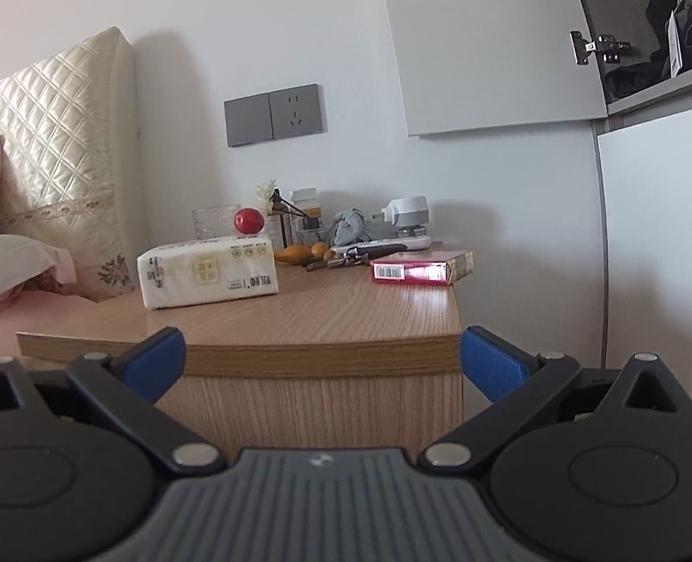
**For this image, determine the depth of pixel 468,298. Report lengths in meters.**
0.715 m.

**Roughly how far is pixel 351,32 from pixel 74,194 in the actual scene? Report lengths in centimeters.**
55.9 cm.

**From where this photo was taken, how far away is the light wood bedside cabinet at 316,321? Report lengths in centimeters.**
31.0 cm.

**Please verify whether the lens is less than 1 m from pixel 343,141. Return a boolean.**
True

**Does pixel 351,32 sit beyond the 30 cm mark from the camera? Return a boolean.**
True

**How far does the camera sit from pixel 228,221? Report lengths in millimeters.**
611 mm.

